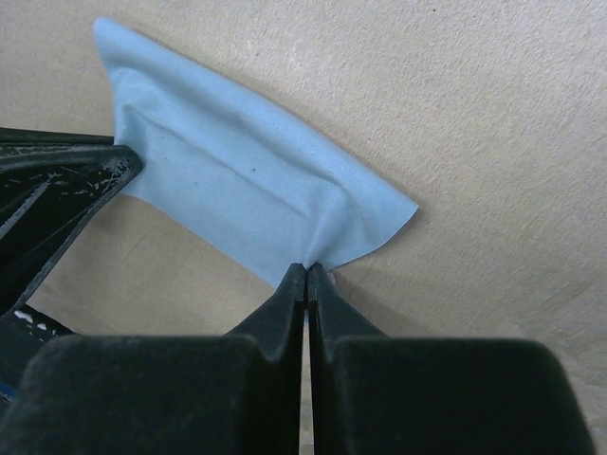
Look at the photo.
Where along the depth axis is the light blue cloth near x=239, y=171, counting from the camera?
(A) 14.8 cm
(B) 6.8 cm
(A) 14.8 cm
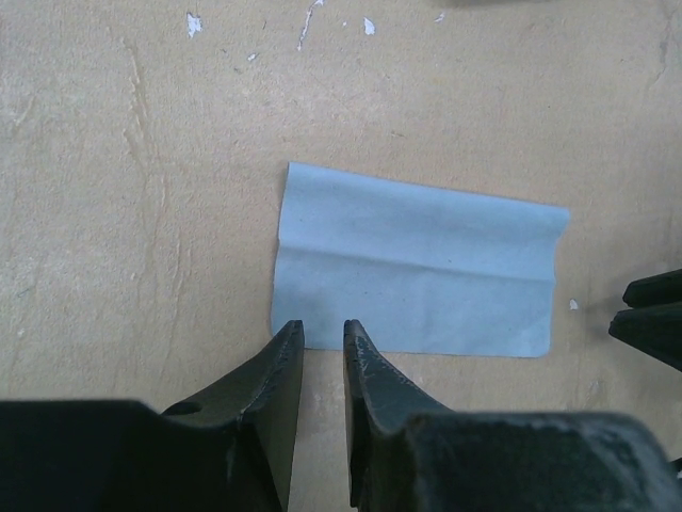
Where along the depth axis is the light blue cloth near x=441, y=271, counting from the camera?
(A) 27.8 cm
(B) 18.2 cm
(B) 18.2 cm
